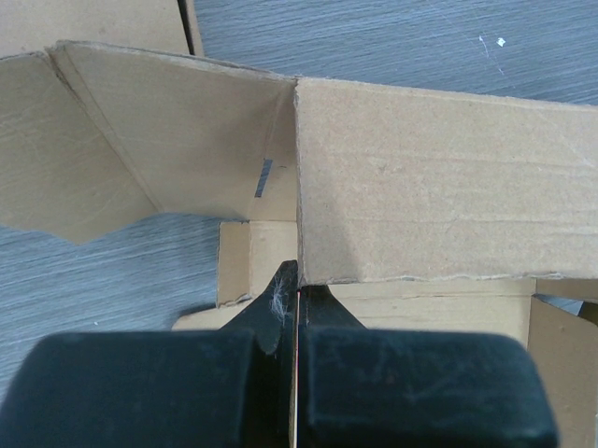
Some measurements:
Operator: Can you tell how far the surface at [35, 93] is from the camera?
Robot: 112 mm.
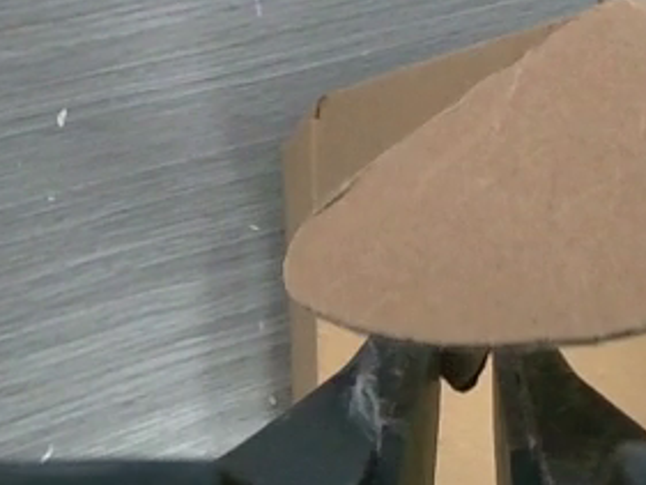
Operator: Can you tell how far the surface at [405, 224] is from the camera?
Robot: 90 mm.
